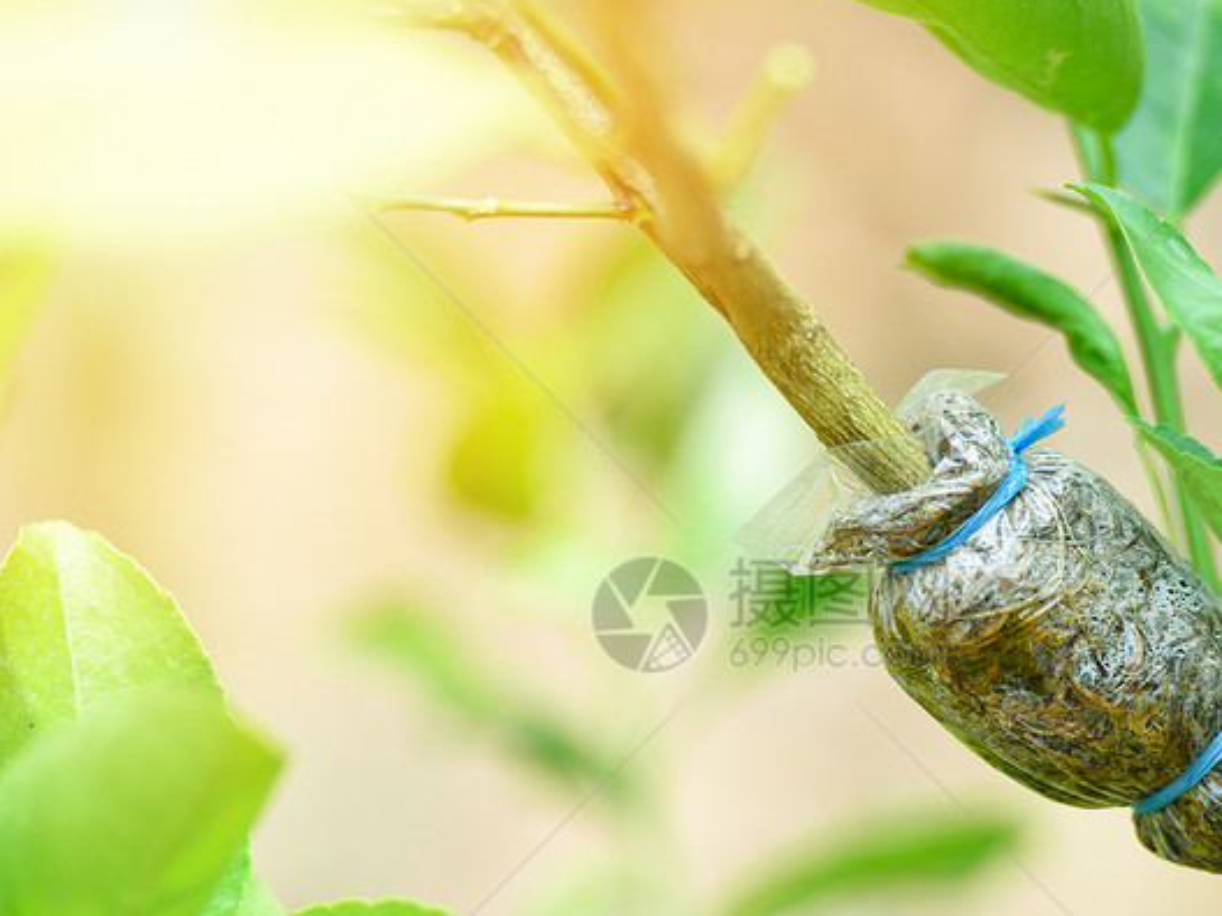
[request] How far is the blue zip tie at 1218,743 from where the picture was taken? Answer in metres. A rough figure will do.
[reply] 0.32 metres
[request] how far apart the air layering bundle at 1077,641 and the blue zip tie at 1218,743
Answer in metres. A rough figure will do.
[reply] 0.03 metres
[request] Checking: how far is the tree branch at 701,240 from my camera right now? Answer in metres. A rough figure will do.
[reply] 0.29 metres
